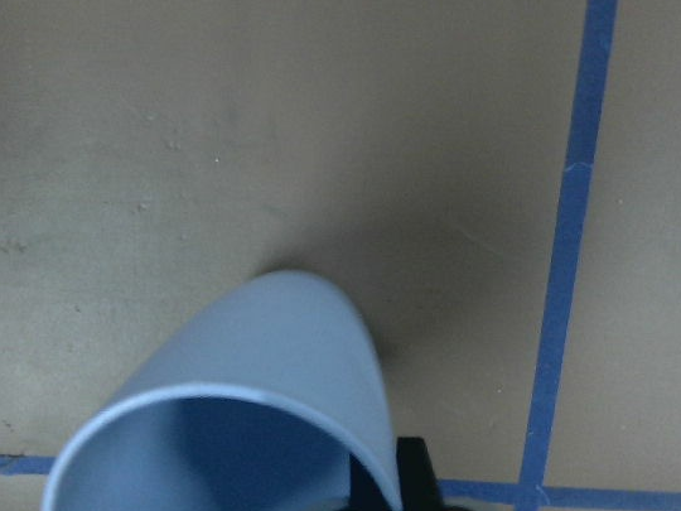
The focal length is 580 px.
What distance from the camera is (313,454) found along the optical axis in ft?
0.635

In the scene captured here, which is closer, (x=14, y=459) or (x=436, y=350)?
(x=436, y=350)

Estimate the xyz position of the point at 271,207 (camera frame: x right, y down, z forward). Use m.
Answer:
(-0.025, -0.017, 0.211)

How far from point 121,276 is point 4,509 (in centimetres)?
12.2

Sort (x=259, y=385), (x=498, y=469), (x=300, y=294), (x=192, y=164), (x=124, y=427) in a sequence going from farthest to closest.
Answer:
1. (x=498, y=469)
2. (x=192, y=164)
3. (x=300, y=294)
4. (x=124, y=427)
5. (x=259, y=385)

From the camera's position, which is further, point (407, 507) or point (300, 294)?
point (300, 294)

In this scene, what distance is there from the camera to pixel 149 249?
21.7 cm

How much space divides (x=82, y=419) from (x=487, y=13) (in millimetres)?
217

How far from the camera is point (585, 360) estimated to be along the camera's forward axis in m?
0.222

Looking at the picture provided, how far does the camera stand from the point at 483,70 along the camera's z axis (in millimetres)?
196

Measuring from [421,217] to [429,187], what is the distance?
0.037ft

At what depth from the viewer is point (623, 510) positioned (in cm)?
24.0

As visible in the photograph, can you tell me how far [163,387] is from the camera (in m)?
0.114

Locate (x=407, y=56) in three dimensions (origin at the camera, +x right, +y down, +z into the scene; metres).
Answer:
(0.023, -0.067, 0.196)

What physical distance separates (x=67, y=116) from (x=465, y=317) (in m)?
0.161

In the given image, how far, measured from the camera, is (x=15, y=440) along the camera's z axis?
0.792ft

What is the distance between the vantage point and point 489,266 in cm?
21.4

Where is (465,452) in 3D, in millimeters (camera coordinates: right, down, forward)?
(51, 80, 235)

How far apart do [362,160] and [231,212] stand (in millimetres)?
51

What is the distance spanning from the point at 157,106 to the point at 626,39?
160 millimetres

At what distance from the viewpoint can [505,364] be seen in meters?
0.224

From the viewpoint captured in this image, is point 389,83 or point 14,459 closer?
point 389,83

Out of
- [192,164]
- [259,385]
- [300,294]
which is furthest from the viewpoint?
[192,164]
